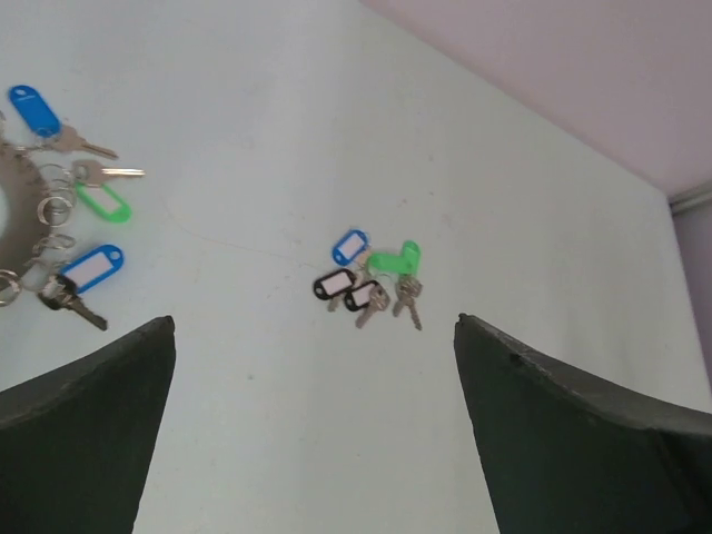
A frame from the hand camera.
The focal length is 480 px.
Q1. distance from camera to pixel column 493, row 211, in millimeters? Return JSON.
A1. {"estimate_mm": 634}

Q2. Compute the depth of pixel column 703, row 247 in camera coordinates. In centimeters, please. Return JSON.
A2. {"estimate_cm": 92.9}

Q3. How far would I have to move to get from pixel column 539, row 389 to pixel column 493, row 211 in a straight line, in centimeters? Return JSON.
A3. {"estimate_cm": 56.5}

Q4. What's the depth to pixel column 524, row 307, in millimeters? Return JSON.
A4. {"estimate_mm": 608}

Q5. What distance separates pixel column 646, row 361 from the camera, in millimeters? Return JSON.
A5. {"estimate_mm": 725}

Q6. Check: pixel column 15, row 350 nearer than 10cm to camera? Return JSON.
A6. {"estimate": false}

